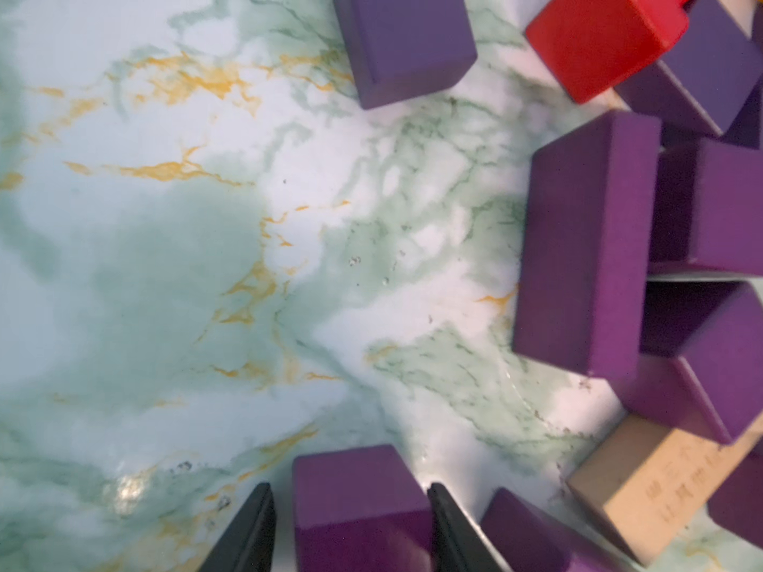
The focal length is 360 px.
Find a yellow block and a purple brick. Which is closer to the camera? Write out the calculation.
Yellow block: at (654, 473), depth ≈ 10.7 cm
Purple brick: at (363, 511), depth ≈ 7.7 cm
Compare the depths: 7.7 < 10.7
Answer: purple brick
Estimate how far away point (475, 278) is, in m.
0.110
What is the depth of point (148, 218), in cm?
9.3
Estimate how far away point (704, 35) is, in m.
0.106
